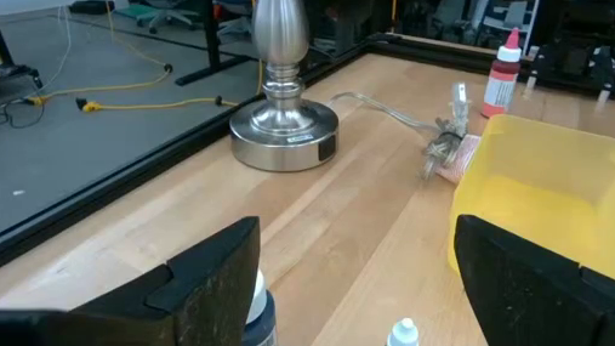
**Question:** Which one is more distant from the lens: the spot at pixel (94, 225) or the spot at pixel (228, 261)? Use a full sentence.
**Answer:** Between the spot at pixel (94, 225) and the spot at pixel (228, 261), the one lying at greater depth is the spot at pixel (94, 225).

**Question:** What distance separates the spot at pixel (79, 157) from the camera? Roughly is fine. Use a full sentence.
**Answer:** The spot at pixel (79, 157) is at a depth of 1.71m.

**Question:** Which is at a greater distance from the camera, the spot at pixel (483, 73) or the spot at pixel (413, 130)? Use a full sentence.
**Answer:** As for the spot at pixel (483, 73) and the spot at pixel (413, 130), the farther away is the spot at pixel (483, 73).

**Question:** What's the length of the vector from the spot at pixel (94, 225) to the spot at pixel (539, 319)? Roughly is fine. Use a full sentence.
**Answer:** The segment joining the spot at pixel (94, 225) and the spot at pixel (539, 319) has a length of 0.35m.

**Question:** Between the spot at pixel (516, 163) and the spot at pixel (539, 319), what's closest to the camera? Use a full sentence.
**Answer:** The nearer to the camera, of the spot at pixel (516, 163) and the spot at pixel (539, 319), is the spot at pixel (539, 319).

**Question:** I need the actual distance from the spot at pixel (483, 73) to the spot at pixel (413, 130), not the on-screen one. Roughly is fine. Use a full sentence.
**Answer:** The distance from the spot at pixel (483, 73) to the spot at pixel (413, 130) is 0.28m.

**Question:** What's the distance between the spot at pixel (79, 157) and the spot at pixel (228, 261)? Roughly is fine. Use a full sentence.
**Answer:** Measured in 3D, the distance from the spot at pixel (79, 157) to the spot at pixel (228, 261) is 1.89m.

